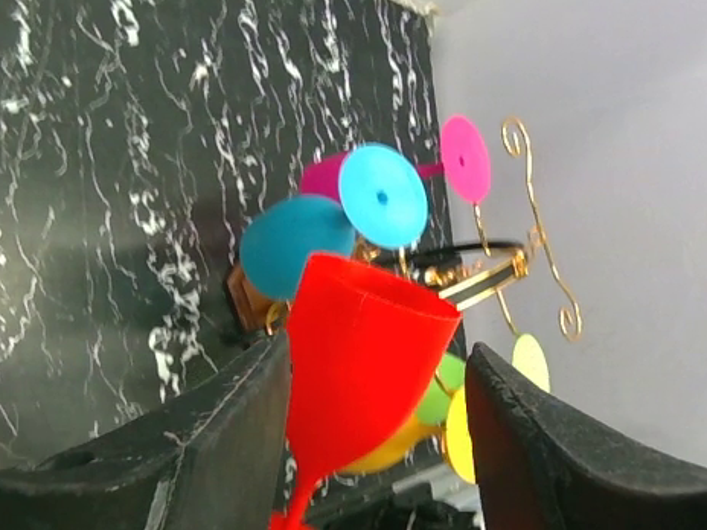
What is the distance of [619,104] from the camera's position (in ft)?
2.744

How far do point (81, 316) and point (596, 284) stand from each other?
26.43 inches

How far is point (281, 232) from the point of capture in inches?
18.59

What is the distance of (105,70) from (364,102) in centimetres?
37.9

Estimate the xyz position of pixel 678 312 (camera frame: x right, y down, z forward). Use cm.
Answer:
(43.6, 6.4, 77.6)

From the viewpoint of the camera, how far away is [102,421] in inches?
20.72

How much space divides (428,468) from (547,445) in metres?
0.809

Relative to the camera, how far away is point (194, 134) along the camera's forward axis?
63.8cm

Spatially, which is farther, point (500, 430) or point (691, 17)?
point (691, 17)

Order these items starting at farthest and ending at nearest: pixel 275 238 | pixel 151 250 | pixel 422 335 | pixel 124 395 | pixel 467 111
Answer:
1. pixel 467 111
2. pixel 151 250
3. pixel 124 395
4. pixel 275 238
5. pixel 422 335

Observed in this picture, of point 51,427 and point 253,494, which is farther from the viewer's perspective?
point 51,427

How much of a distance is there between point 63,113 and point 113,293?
0.543 ft

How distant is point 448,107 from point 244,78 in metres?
0.426

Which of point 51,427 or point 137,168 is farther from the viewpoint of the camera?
point 137,168

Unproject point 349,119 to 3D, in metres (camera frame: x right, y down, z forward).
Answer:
(-0.004, -0.200, 0.824)

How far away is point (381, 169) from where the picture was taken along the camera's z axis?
418mm

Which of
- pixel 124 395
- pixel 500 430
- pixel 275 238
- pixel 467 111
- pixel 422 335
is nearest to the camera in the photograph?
pixel 500 430

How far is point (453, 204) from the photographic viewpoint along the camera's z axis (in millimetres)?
990

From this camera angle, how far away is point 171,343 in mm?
583

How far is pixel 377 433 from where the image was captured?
283 millimetres

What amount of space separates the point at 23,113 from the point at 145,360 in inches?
9.36

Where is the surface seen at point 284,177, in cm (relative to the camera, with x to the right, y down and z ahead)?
(-8.2, -10.5, 72.2)

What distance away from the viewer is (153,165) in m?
0.598
